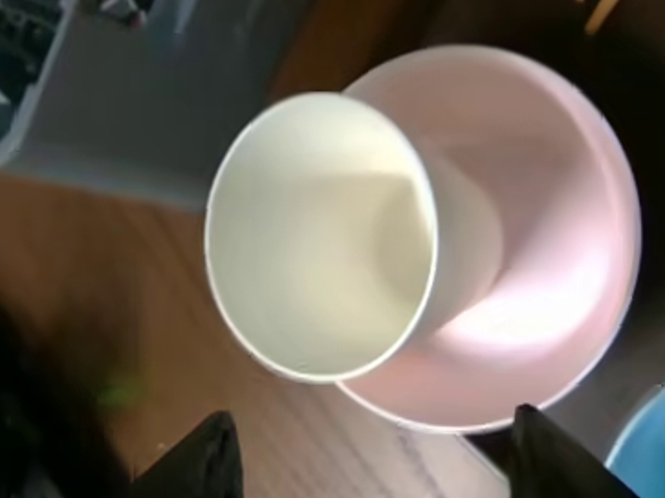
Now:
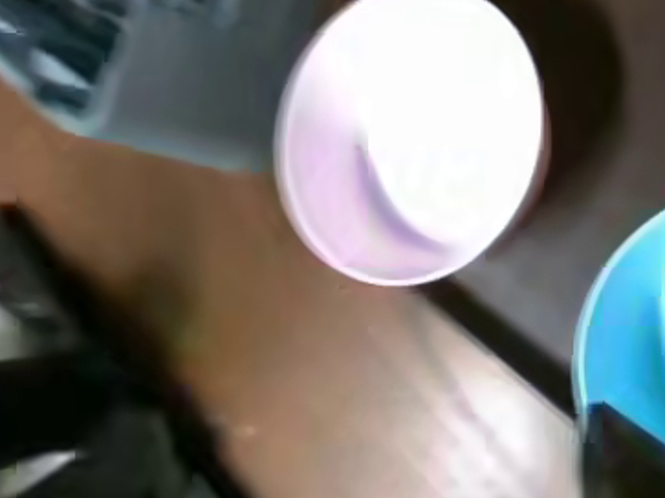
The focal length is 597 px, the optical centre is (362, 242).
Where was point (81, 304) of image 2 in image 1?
out of view
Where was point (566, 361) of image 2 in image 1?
hidden
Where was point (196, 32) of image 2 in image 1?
[141, 46]
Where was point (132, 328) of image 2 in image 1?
[50, 378]
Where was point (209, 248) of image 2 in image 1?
[146, 293]
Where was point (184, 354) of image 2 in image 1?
[110, 414]
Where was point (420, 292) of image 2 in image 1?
hidden
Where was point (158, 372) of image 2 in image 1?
[78, 432]
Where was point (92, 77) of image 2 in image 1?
[13, 86]
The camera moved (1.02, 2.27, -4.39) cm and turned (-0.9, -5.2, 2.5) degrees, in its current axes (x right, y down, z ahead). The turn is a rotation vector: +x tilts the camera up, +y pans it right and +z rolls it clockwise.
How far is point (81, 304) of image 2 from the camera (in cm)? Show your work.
In image 1: out of view, so can't triangulate
Depth by eye ~ 42.5 cm
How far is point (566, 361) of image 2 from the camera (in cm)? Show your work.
In image 1: hidden, so can't triangulate
Depth by eye ~ 24.1 cm
